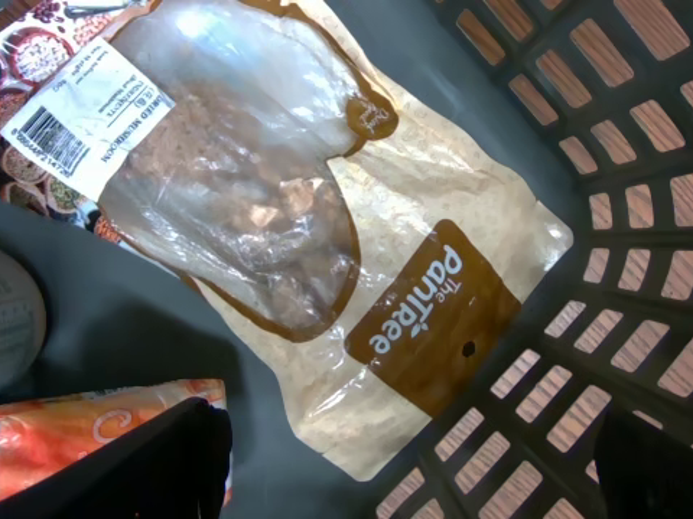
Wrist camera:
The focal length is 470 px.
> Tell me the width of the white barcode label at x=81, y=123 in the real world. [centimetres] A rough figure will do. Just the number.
5
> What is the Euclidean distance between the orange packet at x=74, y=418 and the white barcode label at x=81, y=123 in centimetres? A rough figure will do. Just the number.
10
